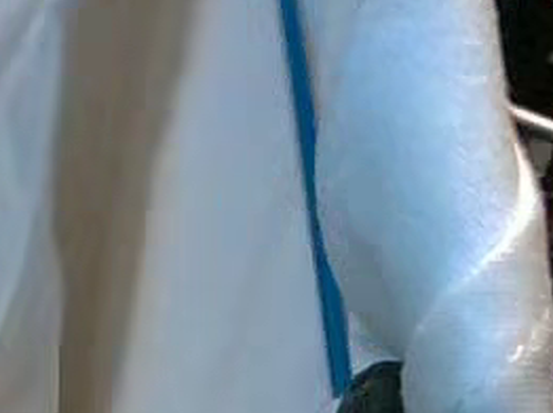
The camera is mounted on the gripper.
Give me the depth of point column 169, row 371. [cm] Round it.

Roughly 17 centimetres from the viewpoint.

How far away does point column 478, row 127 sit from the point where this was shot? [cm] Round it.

6 centimetres.

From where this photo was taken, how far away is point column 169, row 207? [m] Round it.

0.17 metres or so.

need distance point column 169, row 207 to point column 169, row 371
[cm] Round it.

Around 3 centimetres.

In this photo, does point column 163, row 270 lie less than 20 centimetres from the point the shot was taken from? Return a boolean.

True

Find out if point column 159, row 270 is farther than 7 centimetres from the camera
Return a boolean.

True

